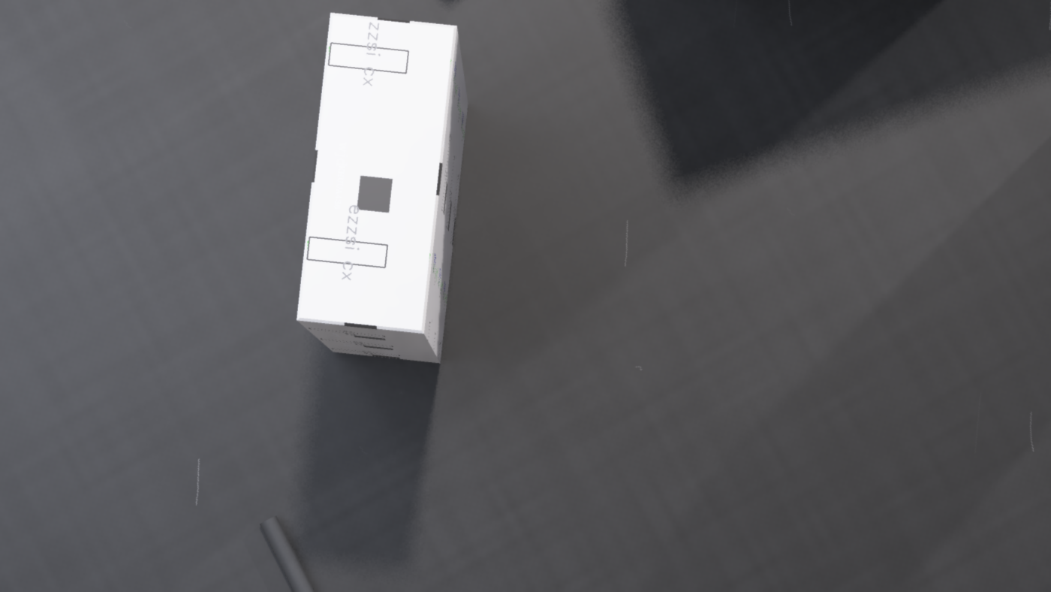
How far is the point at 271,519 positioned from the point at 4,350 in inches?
4.13

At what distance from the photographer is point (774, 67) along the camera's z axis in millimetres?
1073

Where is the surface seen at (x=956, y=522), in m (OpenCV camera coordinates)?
(0.141, 0.074, 1.063)

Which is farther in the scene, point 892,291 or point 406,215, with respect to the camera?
point 892,291

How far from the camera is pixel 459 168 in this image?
1.058 m

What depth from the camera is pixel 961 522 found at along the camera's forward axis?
1063 millimetres

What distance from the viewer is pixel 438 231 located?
923mm

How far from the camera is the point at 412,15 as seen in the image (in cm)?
107.5

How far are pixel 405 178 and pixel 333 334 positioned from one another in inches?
2.92

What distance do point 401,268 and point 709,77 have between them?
20.9 centimetres

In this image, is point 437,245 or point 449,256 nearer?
point 437,245

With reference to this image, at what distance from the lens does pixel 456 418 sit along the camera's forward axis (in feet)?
3.495

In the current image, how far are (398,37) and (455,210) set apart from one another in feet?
0.525

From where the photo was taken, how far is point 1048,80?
1.073m

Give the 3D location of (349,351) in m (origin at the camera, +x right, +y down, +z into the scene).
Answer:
(-0.057, 0.018, 1.054)

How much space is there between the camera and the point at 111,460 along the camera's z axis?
1064 mm

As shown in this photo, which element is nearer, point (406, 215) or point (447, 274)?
point (406, 215)
